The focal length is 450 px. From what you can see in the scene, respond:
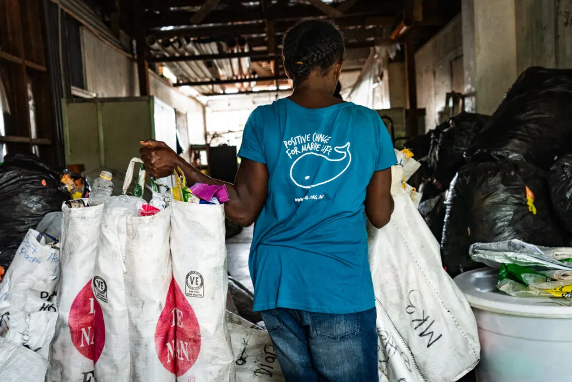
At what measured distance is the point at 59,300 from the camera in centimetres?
126

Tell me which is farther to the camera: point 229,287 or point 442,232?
point 229,287

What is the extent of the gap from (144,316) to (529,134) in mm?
2020

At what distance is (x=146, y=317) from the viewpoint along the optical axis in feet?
3.79

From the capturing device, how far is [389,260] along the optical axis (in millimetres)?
1545

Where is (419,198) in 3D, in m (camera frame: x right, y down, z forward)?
(0.52, 0.03, 1.76)

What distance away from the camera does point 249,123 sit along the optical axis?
119cm

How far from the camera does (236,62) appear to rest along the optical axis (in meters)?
8.94

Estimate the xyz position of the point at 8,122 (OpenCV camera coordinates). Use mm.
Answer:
(-2427, -601, 3975)

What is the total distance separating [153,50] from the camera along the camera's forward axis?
8.20 metres

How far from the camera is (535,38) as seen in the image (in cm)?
354

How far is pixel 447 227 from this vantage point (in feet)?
7.04

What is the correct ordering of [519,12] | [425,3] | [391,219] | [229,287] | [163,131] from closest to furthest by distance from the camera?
[391,219] < [229,287] < [519,12] < [163,131] < [425,3]

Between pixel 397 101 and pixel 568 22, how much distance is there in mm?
6526

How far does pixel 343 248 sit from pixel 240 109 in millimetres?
14050

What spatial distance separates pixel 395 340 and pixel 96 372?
0.94 m

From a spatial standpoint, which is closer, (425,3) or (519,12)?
(519,12)

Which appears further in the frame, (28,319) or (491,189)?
(491,189)

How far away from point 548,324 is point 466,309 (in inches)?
9.8

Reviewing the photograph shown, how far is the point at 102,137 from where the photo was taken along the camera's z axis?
4.79 meters

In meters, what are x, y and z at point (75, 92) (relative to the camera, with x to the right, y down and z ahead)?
(-2.43, -1.14, 5.23)

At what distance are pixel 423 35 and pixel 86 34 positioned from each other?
6.28m

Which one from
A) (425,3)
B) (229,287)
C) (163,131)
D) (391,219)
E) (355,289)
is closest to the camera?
(355,289)
